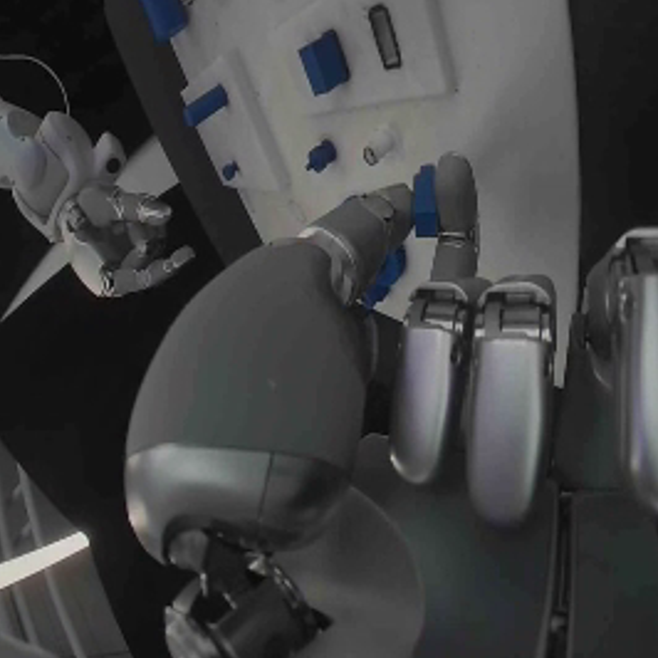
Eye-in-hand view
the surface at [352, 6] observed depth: 4.7 inches
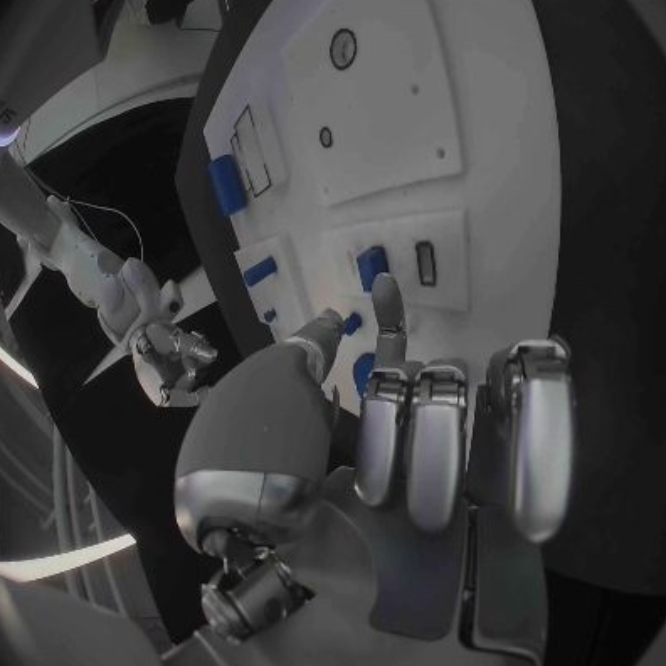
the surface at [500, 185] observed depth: 3.4 inches
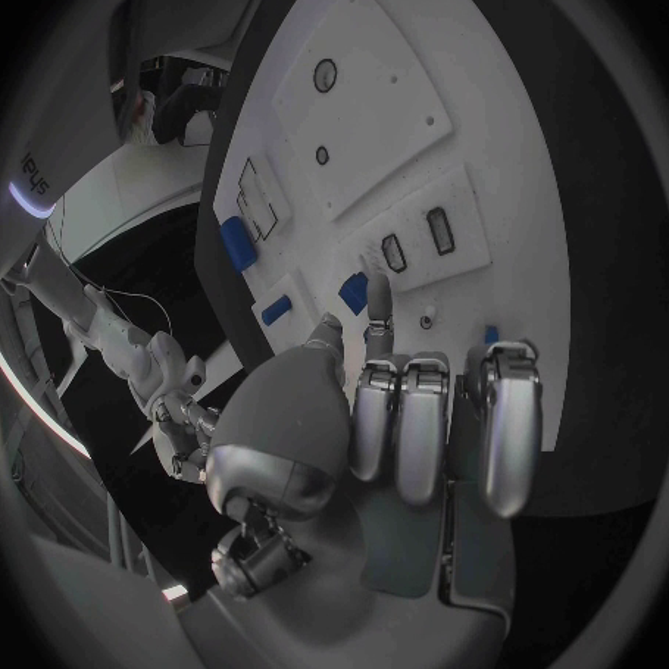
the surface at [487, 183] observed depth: 3.2 inches
